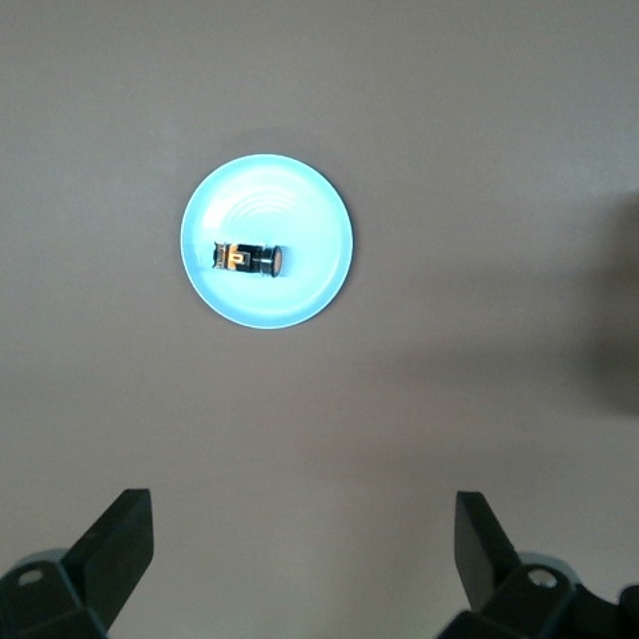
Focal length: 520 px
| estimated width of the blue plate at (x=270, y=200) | 185 mm |
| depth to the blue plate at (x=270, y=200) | 560 mm |
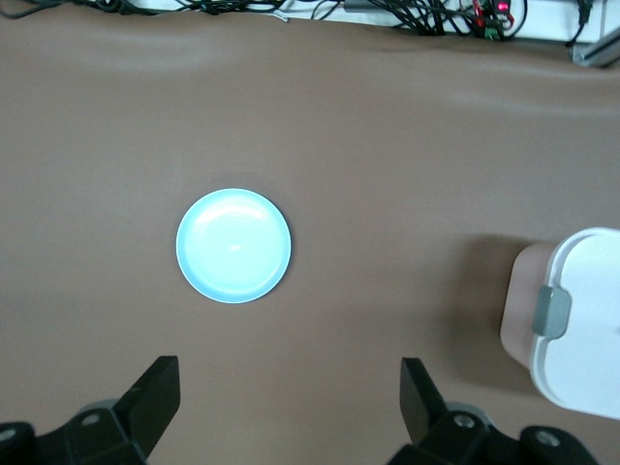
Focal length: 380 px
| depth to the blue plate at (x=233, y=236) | 621 mm |
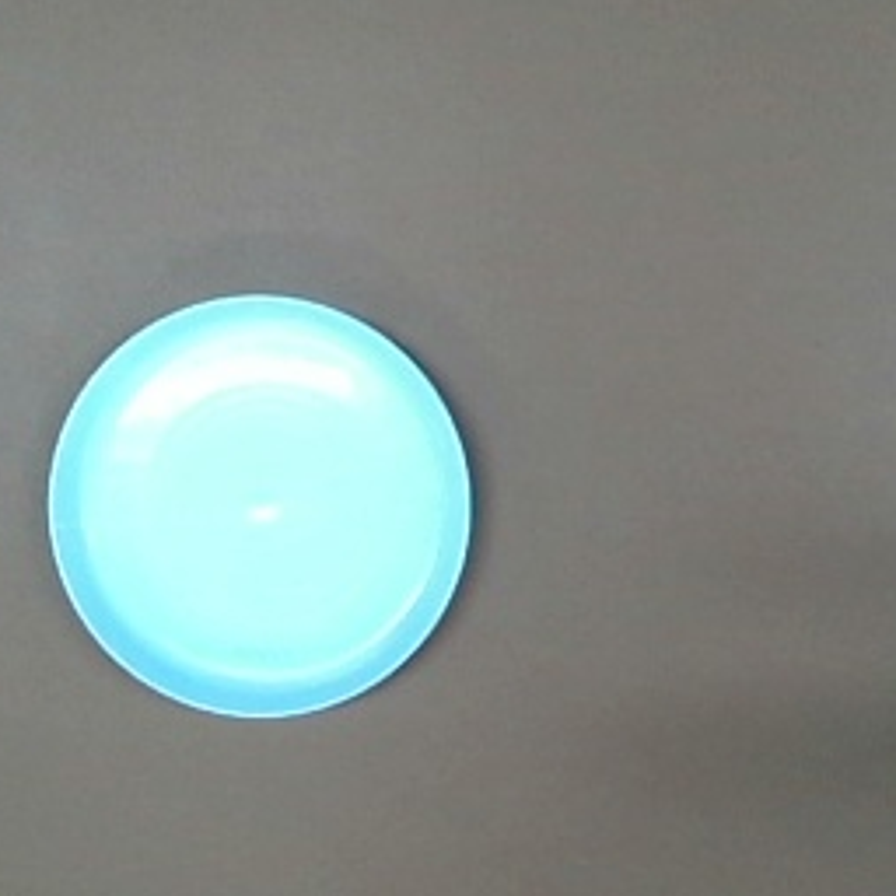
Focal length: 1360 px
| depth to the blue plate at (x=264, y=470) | 609 mm |
